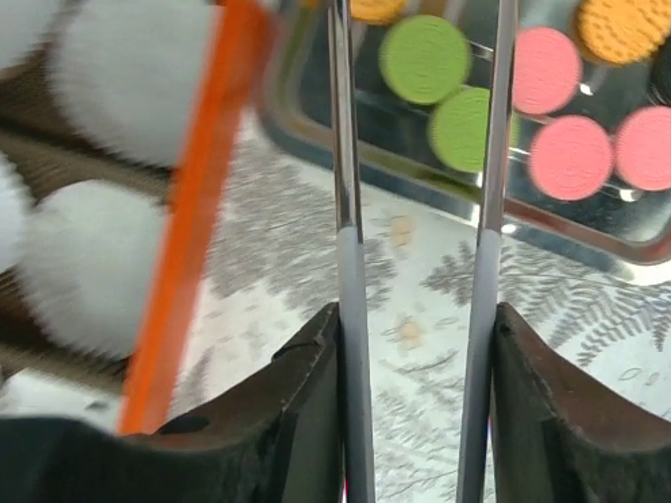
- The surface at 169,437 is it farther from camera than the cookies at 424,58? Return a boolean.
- false
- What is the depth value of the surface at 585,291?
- 31.2 centimeters
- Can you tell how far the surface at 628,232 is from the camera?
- 30.2 centimeters
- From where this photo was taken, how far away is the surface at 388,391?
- 33.9 centimeters
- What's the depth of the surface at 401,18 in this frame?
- 30.4 centimeters
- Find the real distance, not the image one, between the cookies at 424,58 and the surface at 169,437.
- 26.5 centimeters
